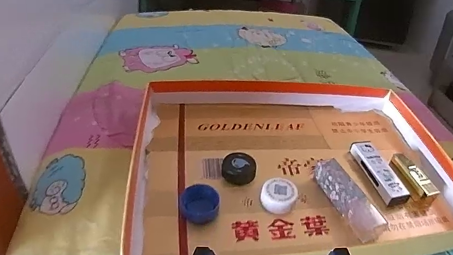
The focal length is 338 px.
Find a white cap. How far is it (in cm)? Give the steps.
Location: (279, 194)
Endpoints: (262, 187), (294, 204)
Apparent span = √((294 - 262)² + (204 - 187)²) = 36 px
Physical span ≈ 2.9 cm
Depth = focal length · physical span / apparent span = 338 · 2.9 / 36 = 27.2 cm
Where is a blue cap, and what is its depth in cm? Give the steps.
Location: (200, 203)
Endpoints: (179, 204), (219, 204)
Apparent span = 219 - 179 = 40 px
Physical span ≈ 3.1 cm
Depth = focal length · physical span / apparent span = 338 · 3.1 / 40 = 26.2 cm
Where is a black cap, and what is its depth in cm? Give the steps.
Location: (238, 167)
Endpoints: (221, 166), (255, 171)
Apparent span = √((255 - 221)² + (171 - 166)²) = 34 px
Physical span ≈ 3.0 cm
Depth = focal length · physical span / apparent span = 338 · 3.0 / 34 = 29.8 cm
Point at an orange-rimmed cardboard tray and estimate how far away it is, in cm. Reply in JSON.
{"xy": [132, 188], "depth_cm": 23.6}
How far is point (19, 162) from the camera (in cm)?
24.0
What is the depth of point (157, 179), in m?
0.277
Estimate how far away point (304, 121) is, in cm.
38.2
